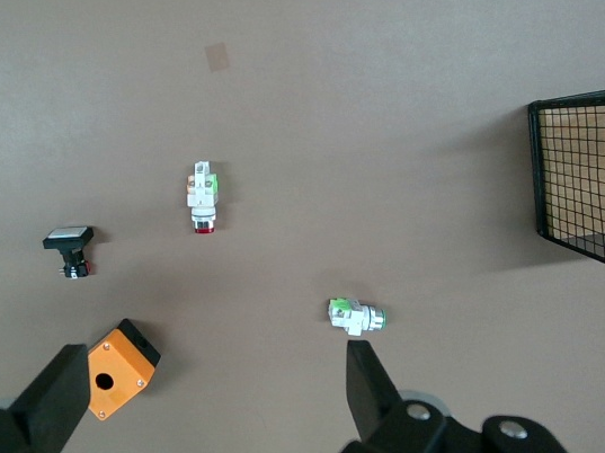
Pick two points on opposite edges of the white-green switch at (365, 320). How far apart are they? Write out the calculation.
Actual span ≈ 6.9 cm
Edge pixels: (328, 313), (386, 324)
Span in the image = √((386 − 328)² + (324 − 313)²) = 59 px
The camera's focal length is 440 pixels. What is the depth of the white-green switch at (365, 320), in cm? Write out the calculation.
Distance = focal length × actual span ÷ span in the image = 440 × 6.9 ÷ 59 = 51.5 cm
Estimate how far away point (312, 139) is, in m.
0.51
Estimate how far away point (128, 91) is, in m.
0.52
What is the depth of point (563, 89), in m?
0.49
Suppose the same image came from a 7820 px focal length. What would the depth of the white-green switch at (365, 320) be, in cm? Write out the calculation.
Distance = focal length × actual span ÷ span in the image = 7820 × 6.9 ÷ 59 = 914.5 cm
